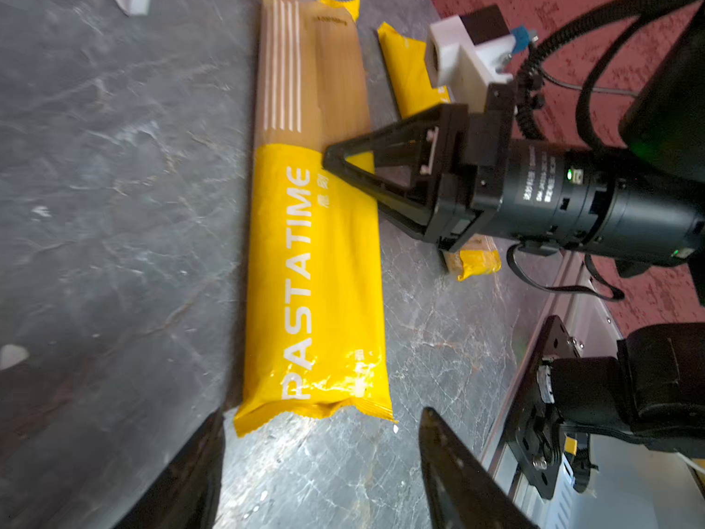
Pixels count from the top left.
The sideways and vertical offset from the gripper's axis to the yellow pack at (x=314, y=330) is 0.3 cm left and 2.7 cm down.
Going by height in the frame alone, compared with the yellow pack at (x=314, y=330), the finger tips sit lower.
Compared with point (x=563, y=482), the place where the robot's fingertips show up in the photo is higher.
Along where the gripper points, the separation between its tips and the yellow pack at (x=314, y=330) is 7.4 cm.
